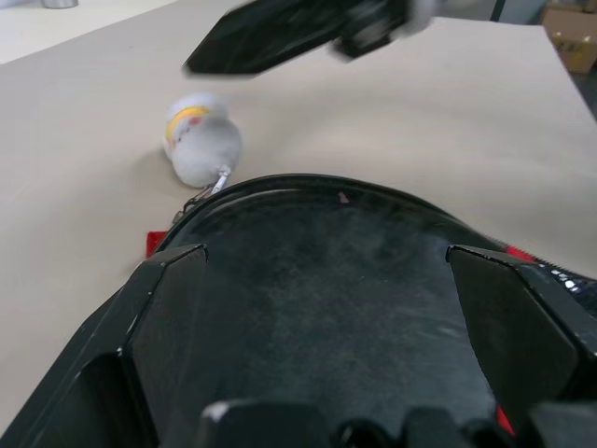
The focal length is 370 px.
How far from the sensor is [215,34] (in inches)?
5.79

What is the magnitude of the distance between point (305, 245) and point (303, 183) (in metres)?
0.041

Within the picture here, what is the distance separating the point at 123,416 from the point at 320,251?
14.1 centimetres

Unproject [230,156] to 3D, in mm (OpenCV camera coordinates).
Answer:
(-42, -43, 231)

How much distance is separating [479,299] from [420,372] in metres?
0.076

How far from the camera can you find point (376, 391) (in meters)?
0.144

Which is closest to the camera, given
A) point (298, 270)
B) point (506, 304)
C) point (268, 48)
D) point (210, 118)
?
point (506, 304)

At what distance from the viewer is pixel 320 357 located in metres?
0.154

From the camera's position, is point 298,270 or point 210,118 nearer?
point 298,270

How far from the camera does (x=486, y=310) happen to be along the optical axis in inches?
3.35

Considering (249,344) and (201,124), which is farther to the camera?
(201,124)

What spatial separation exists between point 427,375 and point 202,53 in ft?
0.531

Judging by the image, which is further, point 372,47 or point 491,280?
point 372,47

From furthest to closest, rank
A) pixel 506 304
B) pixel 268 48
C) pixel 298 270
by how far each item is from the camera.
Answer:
pixel 298 270
pixel 268 48
pixel 506 304

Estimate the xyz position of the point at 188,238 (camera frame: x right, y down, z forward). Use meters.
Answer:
(-0.052, 0.006, 0.175)

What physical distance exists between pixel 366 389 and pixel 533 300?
0.305 ft

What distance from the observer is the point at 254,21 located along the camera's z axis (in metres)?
0.144

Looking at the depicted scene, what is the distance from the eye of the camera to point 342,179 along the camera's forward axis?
0.219m

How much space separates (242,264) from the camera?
185 millimetres

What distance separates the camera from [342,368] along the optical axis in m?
0.151

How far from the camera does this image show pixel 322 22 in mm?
150

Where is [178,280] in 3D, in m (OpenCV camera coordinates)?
(-0.027, 0.012, 0.082)

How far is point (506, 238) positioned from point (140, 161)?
247 millimetres
